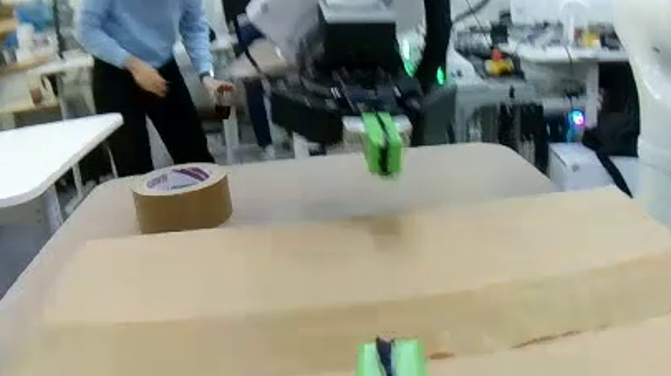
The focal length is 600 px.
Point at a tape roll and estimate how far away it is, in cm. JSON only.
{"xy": [183, 197], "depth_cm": 62.1}
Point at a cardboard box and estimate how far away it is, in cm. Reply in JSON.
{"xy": [191, 351], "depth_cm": 24.9}
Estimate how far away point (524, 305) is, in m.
0.26
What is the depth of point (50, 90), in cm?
392.1
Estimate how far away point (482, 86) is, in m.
2.24
